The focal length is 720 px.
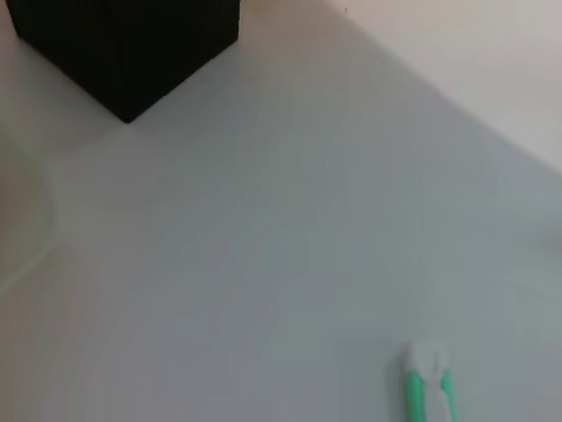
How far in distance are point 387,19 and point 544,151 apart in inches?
3.89

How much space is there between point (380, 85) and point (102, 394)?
0.598 feet

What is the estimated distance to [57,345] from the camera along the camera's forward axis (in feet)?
0.851

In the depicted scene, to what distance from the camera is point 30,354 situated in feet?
0.842

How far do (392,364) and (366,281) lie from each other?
3.4 centimetres

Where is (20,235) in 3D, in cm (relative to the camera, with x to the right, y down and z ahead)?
(-10.0, 1.0, 27.8)

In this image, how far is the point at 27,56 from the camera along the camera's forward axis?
0.322 meters

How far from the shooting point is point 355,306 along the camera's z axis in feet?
0.909

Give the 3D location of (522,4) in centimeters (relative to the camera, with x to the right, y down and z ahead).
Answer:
(12.1, -10.3, 36.6)

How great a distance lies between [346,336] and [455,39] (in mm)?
164

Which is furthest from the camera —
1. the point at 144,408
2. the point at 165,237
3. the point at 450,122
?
the point at 450,122

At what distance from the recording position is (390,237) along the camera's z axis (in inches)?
11.56

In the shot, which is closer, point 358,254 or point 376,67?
point 358,254

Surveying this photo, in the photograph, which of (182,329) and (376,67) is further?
(376,67)

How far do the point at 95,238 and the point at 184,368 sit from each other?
2.51 inches

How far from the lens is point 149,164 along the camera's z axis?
0.985 feet

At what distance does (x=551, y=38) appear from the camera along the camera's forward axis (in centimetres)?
35.8

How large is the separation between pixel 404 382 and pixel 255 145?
11.7cm

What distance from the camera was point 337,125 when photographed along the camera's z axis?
0.319m

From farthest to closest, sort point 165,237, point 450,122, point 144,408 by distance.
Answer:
1. point 450,122
2. point 165,237
3. point 144,408

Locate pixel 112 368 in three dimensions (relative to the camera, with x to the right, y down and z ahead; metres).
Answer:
(-0.060, 0.056, 0.257)

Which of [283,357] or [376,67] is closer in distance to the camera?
[283,357]

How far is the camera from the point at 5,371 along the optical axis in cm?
25.2
